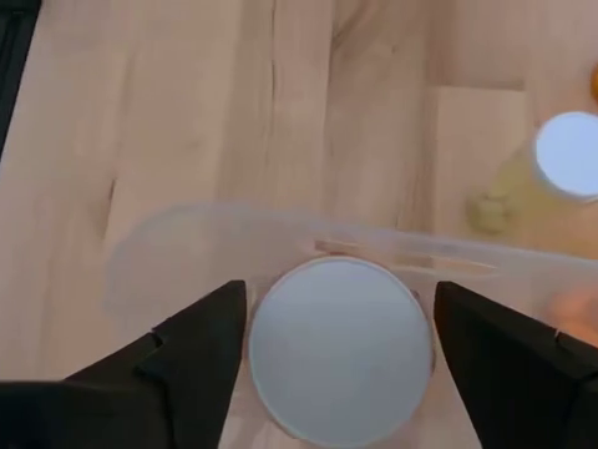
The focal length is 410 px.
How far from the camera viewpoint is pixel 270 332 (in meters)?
0.099

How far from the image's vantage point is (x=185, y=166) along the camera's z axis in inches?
7.20

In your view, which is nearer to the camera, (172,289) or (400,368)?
(400,368)

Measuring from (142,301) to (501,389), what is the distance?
143mm

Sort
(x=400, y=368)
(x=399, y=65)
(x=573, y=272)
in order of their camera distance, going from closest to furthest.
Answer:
1. (x=400, y=368)
2. (x=573, y=272)
3. (x=399, y=65)

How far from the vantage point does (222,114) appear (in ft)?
0.615

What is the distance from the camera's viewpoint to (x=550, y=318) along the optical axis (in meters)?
0.163

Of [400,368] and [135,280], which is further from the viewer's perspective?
[135,280]

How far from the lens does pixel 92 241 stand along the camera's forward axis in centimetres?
17.8

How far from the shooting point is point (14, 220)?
0.594ft

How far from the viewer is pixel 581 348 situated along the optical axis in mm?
67

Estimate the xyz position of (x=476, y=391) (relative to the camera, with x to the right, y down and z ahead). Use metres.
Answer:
(0.038, 0.035, 0.084)

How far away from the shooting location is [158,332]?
0.074m

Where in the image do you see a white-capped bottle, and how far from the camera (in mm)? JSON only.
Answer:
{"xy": [339, 346], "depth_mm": 96}

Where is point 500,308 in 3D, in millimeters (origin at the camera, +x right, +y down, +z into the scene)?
(44, 18, 85)

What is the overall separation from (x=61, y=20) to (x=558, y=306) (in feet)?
0.879

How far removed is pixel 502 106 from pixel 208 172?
0.139m

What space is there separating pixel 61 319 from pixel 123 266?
1.34 inches
